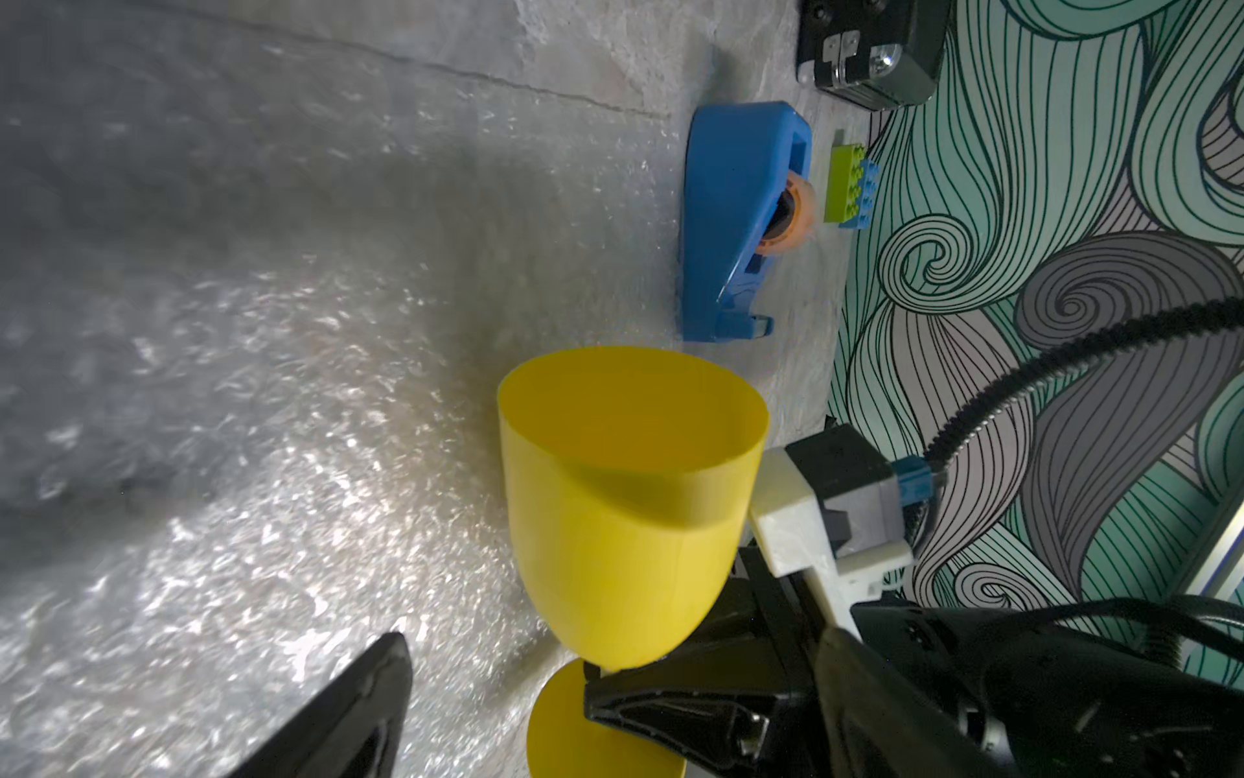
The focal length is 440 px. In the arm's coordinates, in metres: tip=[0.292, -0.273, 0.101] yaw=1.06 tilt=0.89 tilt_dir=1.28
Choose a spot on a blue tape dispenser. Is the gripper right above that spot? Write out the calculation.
Blue tape dispenser: at (741, 215)
Where the gripper would land: (410, 499)
Error right in the image ≈ 0.161 m
Error up in the image ≈ 0.093 m
Image right, in the arm's axes = (cos(yaw), sin(yaw)) = (cos(1.06), sin(1.06)) = (0.489, 0.872)
Image up, in the arm's axes = (-sin(yaw), cos(yaw)) = (-0.872, 0.489)
Move = error right × image right + error up × image up = 0.161 × (0.489, 0.872) + 0.093 × (-0.872, 0.489) = (-0.002, 0.186) m
Goal = tip + move = (0.292, -0.273) + (-0.002, 0.186) = (0.290, -0.087) m
Distance to move = √((-0.002)² + 0.186²) = 0.186 m
Lined up (within 0.02 m)? 0.186 ≥ 0.02, so no
